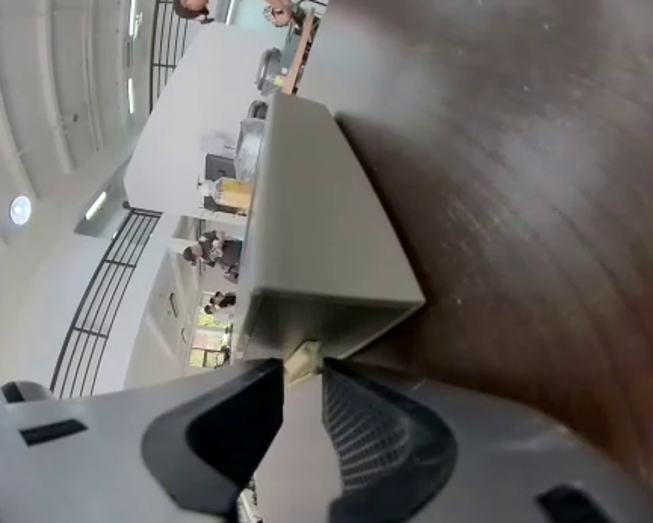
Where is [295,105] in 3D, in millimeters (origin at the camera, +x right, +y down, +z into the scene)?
(-27, -150, 190)

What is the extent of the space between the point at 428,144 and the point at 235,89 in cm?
407.6

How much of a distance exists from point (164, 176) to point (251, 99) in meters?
2.453

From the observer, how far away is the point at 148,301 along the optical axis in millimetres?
3483

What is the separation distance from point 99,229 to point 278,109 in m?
7.714

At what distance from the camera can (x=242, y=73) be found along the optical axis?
2.684m

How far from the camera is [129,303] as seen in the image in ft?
10.599

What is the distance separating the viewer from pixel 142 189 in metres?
3.932

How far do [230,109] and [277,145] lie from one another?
4.122 meters

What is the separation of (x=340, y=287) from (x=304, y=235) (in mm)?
26

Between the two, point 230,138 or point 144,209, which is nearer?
point 230,138

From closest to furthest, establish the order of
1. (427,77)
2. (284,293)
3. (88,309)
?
(284,293)
(427,77)
(88,309)

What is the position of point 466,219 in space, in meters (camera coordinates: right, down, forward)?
(0.051, -0.014, 0.077)

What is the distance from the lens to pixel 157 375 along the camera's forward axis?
4416mm

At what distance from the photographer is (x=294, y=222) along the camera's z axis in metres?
0.081

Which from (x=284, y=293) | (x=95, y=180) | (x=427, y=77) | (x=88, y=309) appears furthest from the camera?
(x=95, y=180)

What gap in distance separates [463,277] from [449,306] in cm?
1.2

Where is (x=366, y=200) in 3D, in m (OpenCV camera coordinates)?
(0.020, -0.030, 0.112)

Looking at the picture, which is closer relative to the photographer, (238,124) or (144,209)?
(238,124)

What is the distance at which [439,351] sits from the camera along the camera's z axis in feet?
0.261

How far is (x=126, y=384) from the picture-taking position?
2.661 metres

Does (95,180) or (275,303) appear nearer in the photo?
(275,303)

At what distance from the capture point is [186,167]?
3744 mm
